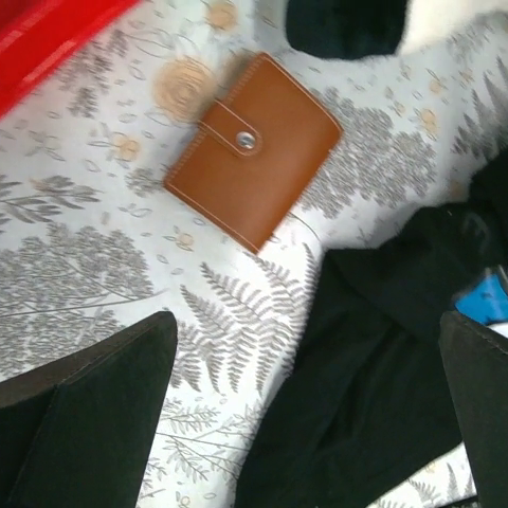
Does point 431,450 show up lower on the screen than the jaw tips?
yes

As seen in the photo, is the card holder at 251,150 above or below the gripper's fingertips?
above

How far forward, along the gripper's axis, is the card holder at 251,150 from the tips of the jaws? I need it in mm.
146 mm

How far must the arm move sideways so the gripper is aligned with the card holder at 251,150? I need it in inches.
1.5 in left

